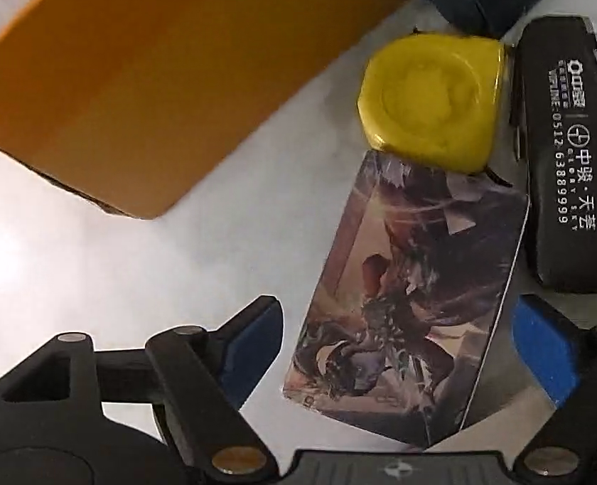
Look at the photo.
closest between the card box at (406, 310) and the spot at pixel (206, 227) - The card box at (406, 310)
direct distance the spot at pixel (537, 71)–the card box at (406, 310) - 9.1 centimeters
farther from camera (the spot at pixel (172, 79) vs the spot at pixel (171, 348)) - The spot at pixel (172, 79)
the spot at pixel (286, 87) behind the spot at pixel (479, 185) (depth) - 3.3 centimeters
real distance the spot at pixel (206, 227) to the spot at pixel (172, 79) - 7.0 centimeters
measured depth of the spot at pixel (579, 22) - 15.7 centimeters
